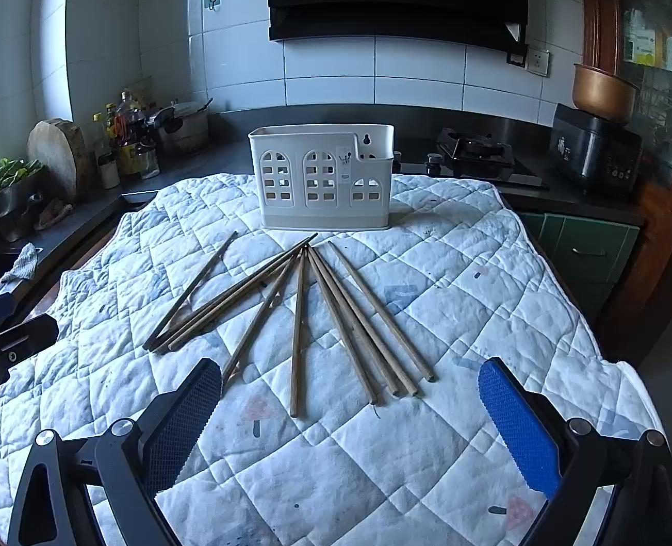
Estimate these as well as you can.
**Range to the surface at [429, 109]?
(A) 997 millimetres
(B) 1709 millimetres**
A

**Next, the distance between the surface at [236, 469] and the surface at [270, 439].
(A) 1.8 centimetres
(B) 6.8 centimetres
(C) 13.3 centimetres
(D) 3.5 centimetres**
D

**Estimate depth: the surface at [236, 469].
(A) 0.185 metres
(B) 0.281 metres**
A

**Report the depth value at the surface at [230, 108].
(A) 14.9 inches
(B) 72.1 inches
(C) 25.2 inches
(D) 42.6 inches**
D

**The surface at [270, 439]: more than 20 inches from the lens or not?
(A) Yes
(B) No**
B

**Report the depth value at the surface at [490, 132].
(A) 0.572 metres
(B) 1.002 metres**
B

